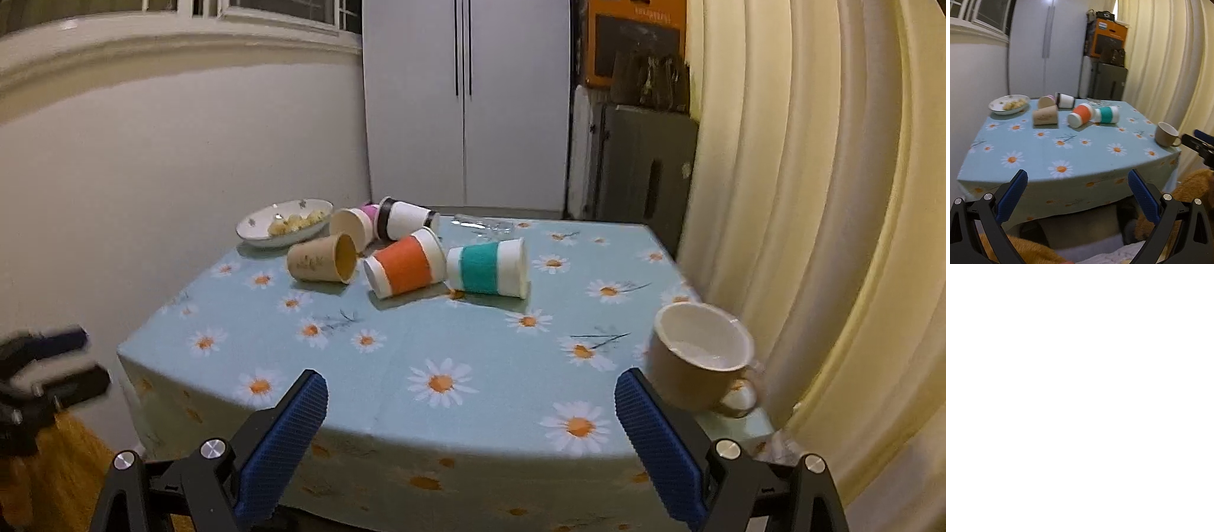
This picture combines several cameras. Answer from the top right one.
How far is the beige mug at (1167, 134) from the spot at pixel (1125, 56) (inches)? about 53.2 inches
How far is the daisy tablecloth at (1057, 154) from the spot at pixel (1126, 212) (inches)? about 20.5 inches
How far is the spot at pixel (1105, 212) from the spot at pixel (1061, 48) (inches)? about 71.4 inches
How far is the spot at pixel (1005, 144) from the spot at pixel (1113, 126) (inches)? about 16.0 inches
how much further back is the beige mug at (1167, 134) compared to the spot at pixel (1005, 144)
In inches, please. about 2.3 inches
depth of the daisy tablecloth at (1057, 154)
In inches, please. about 13.1 inches
